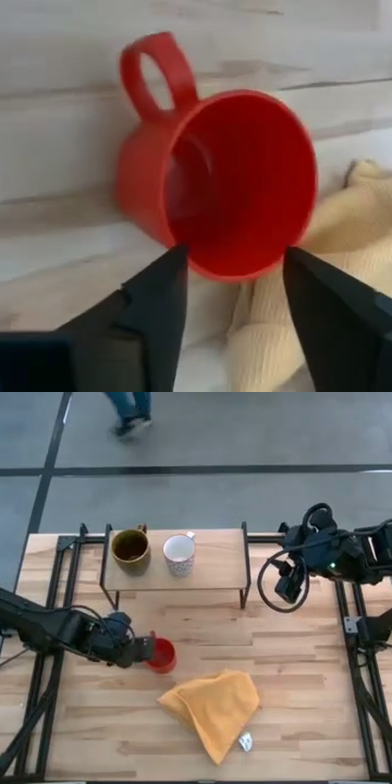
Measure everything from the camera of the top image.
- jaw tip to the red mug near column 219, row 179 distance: 14.1 cm
